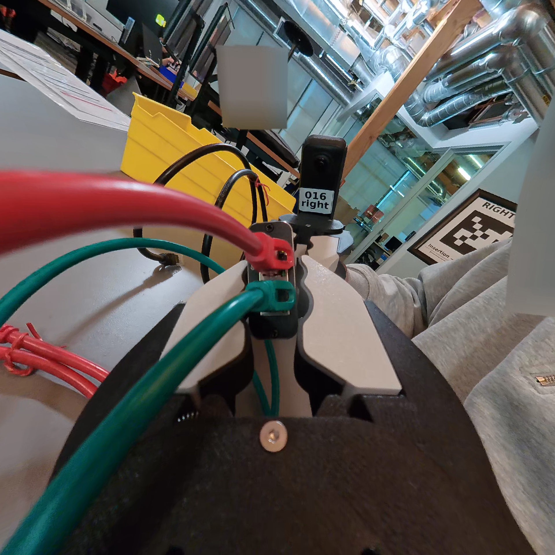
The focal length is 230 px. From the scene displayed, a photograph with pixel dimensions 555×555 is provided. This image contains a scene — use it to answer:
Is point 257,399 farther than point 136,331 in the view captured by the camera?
Yes

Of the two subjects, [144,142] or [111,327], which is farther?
[144,142]

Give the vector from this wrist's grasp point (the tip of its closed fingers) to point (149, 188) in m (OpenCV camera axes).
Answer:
(-0.021, -0.006, -0.104)

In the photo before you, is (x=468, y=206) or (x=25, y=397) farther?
(x=468, y=206)

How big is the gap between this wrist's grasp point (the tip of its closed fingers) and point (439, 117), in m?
4.30

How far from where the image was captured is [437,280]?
387 mm

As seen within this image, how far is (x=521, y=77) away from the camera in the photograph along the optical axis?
190.2cm

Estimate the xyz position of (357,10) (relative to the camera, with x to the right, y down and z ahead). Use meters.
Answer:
(1.178, -3.954, 3.445)

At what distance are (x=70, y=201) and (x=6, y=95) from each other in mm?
480

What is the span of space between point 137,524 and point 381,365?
0.06 meters

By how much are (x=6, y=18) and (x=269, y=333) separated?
3.22 metres

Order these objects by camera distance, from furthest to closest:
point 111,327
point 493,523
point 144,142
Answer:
1. point 144,142
2. point 111,327
3. point 493,523

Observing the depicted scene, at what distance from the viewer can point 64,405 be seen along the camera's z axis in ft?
0.39

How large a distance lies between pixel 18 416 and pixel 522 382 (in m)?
0.36

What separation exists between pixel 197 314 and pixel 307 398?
185 mm

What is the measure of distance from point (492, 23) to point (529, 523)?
3036 millimetres

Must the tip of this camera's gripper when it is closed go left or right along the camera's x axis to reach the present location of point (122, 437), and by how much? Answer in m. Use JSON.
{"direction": "left", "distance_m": 0.029}

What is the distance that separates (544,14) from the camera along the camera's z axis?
1561 mm

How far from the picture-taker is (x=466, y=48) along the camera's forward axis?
2.03 meters

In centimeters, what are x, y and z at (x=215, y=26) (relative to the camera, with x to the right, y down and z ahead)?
(-28.3, -115.0, 106.7)

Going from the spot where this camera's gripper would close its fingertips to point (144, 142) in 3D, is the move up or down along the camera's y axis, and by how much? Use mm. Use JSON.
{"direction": "up", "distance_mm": 176}

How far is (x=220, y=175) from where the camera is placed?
0.33m

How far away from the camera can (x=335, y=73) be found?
479.7 cm

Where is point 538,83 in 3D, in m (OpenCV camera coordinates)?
(2.110, -1.571, 1.882)

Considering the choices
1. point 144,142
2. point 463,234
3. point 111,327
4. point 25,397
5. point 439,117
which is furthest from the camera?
point 439,117

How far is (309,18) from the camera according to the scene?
3.86m

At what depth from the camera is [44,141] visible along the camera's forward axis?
0.920 ft
